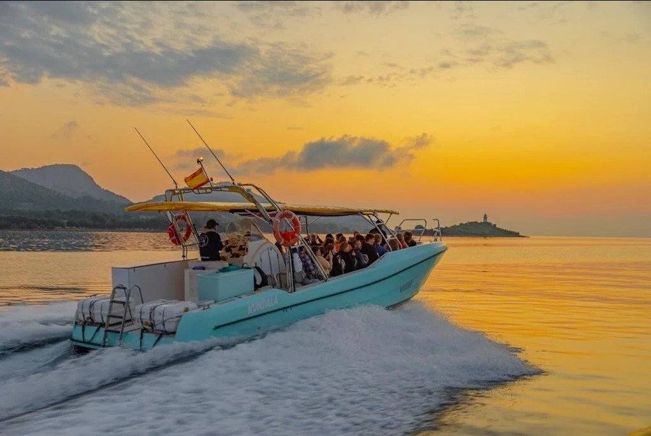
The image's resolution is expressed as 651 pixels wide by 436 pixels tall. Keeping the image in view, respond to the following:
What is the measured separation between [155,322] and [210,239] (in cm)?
235

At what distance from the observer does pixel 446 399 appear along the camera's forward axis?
6.23 meters

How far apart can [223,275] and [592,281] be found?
62.0ft

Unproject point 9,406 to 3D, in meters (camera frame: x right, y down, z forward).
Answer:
(-3.41, 2.04, 5.74)

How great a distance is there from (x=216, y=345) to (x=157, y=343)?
82 centimetres

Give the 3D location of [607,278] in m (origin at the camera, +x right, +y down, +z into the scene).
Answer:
(12.57, 2.70, 23.66)

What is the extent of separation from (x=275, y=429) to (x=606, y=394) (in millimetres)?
4515

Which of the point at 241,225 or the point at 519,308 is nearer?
the point at 241,225

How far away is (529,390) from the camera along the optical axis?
22.5ft

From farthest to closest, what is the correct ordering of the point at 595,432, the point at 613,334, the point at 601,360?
the point at 613,334
the point at 601,360
the point at 595,432

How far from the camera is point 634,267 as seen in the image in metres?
31.1

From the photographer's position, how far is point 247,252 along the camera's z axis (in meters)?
9.74

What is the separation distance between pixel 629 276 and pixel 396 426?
76.9ft

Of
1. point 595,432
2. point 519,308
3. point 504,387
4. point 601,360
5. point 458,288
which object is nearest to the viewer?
point 595,432

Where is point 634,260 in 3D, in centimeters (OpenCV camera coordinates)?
(2165, 299, 3722)

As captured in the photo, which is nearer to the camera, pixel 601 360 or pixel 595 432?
pixel 595 432

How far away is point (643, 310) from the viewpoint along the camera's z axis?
14.3 meters

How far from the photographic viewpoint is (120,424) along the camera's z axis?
5148mm

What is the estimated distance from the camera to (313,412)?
566 centimetres

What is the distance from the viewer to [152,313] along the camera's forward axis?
24.7ft

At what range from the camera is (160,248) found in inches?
1978

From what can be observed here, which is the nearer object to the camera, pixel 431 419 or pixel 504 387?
pixel 431 419

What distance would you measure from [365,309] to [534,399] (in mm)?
3964
